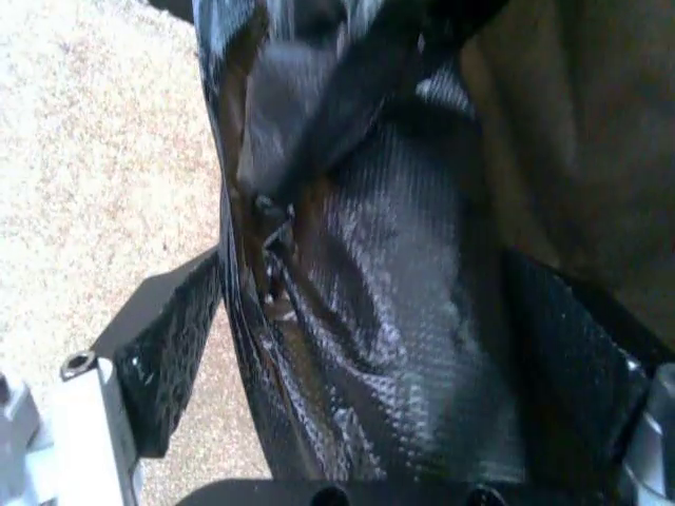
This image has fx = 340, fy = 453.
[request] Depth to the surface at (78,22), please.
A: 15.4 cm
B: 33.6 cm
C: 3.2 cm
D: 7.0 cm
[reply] B
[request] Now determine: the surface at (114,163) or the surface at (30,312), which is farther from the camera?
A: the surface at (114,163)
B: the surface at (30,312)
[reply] A
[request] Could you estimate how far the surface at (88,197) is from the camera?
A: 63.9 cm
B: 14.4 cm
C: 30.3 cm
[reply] C
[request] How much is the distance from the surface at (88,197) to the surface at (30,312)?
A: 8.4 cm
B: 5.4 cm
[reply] A
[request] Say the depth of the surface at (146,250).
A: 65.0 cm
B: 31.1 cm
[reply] B
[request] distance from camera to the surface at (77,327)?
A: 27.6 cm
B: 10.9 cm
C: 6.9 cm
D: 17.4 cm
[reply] A
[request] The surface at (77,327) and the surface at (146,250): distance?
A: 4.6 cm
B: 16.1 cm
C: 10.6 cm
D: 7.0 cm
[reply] D
